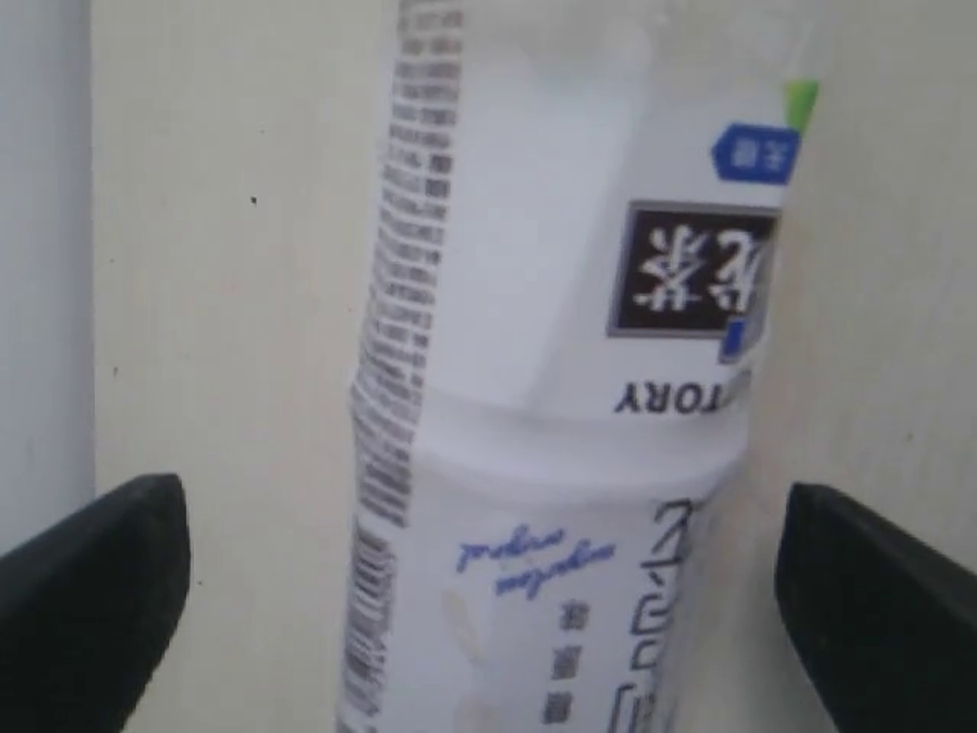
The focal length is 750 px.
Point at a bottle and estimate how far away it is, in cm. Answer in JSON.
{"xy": [591, 156], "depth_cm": 8.6}
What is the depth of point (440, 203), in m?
0.092
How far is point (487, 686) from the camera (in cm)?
10.4
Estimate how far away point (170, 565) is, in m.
0.113
